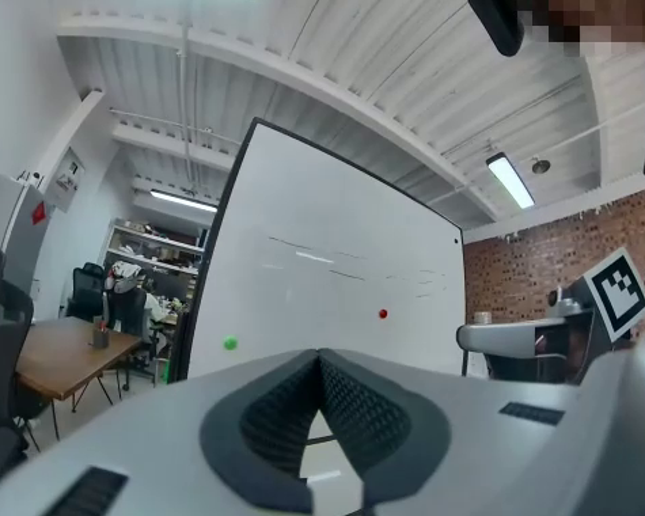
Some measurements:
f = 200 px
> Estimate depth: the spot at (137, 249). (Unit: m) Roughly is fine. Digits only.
3.7
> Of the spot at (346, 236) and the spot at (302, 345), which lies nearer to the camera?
spot at (302, 345)
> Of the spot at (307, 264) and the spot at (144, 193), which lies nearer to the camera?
spot at (307, 264)
